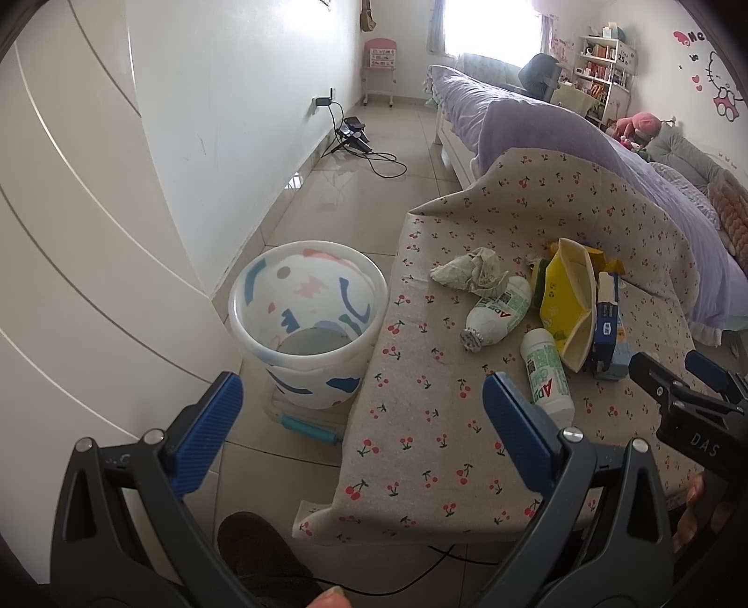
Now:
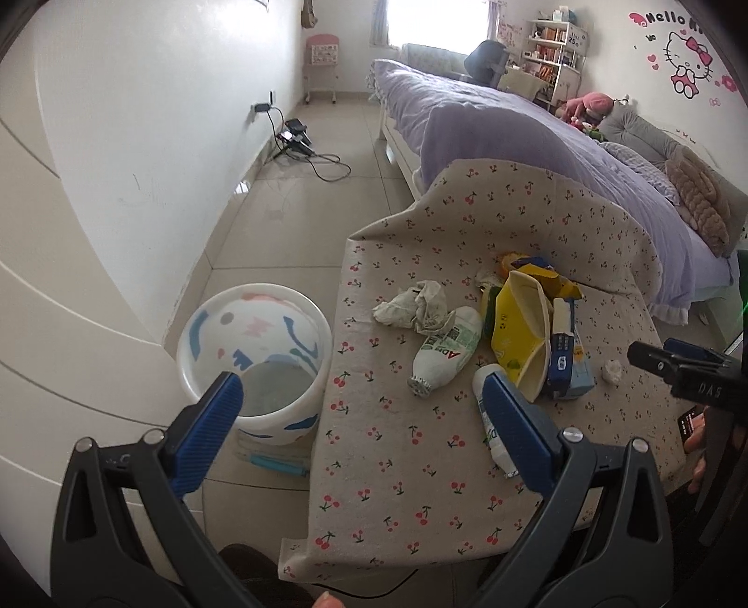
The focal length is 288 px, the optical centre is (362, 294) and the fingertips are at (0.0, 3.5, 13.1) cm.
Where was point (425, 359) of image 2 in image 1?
[478, 314]
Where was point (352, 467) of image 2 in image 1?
[397, 412]
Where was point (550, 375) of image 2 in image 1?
[596, 340]
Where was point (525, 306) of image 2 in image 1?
[573, 276]
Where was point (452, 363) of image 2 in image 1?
[504, 322]
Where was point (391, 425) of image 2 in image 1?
[441, 376]
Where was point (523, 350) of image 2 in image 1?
[569, 320]
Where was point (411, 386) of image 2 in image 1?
[464, 339]
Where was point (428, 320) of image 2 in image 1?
[483, 279]
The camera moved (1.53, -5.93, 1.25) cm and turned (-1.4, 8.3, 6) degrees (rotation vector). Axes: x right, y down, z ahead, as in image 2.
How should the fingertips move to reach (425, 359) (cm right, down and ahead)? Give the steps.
Match in image 1: (478, 314)
Lens distortion: small
Without the rotation = (478, 314) rotated by (1.4, -8.3, -6) degrees = (433, 297)
Shift in y = 297 - 359 = -62 px
Pixels from centre = 297 - 294 = 3 px
Depth = (focal length × move down - pixels from centre × move ahead) / shift = (288 × (-5.93) - 3 × 1.25) / (-62) = (-1707.84 - 3.75) / (-62) = -1711.59 / (-62) = 27.6 cm
Right of the camera ≈ 6.3 cm
Down from the camera ≈ 6.5 cm
From the fingertips = (right, down, depth) - fingertips = (6.3, 6.5, 27.6) - (0.0, 3.5, 13.1) = (6.3, 3.0, 14.5) cm
Is that point where the fingertips would close? no
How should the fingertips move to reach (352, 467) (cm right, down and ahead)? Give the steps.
Match in image 1: (397, 412)
Lens distortion: too large to triangulate
Depth by eye ≈ 21.8 cm
Right of the camera ≈ -0.8 cm
Down from the camera ≈ 15.1 cm
From the fingertips = (right, down, depth) - fingertips = (-0.8, 15.1, 21.8) - (0.0, 3.5, 13.1) = (-0.8, 11.6, 8.7) cm
Is that point where the fingertips would close? no
